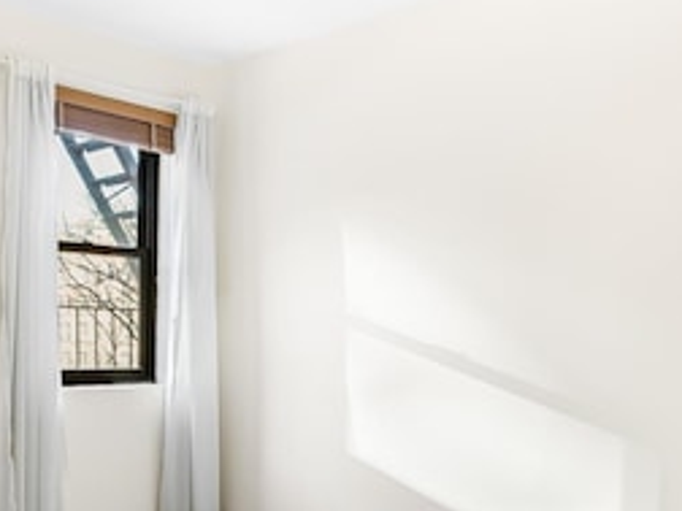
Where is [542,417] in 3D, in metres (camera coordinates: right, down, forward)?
(0.88, 0.73, 3.88)

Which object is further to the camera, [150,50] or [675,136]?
[150,50]

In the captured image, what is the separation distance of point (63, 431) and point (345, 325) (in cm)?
162

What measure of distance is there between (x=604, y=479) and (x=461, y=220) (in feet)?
4.54

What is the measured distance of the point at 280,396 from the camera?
5.07 m

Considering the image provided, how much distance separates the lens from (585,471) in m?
3.72

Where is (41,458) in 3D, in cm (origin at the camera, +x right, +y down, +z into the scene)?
(-155, 105, 436)

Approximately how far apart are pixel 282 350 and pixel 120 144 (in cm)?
151

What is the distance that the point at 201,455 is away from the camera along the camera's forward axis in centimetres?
510

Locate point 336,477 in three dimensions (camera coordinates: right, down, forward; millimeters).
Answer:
(-26, 1226, 4734)

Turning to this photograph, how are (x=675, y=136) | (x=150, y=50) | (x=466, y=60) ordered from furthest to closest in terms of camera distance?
(x=150, y=50), (x=466, y=60), (x=675, y=136)

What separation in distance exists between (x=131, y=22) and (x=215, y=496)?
274 cm

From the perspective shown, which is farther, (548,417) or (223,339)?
(223,339)

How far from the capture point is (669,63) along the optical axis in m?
3.71

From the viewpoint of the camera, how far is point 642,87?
3.78m

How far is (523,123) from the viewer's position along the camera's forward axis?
163 inches

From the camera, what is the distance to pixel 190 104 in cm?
528

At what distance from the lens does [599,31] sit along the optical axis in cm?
394

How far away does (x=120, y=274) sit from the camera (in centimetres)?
517

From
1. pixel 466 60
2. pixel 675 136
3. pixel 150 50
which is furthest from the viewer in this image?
pixel 150 50

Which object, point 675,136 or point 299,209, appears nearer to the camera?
point 675,136

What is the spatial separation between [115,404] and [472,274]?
85.8 inches

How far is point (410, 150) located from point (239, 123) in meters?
1.32
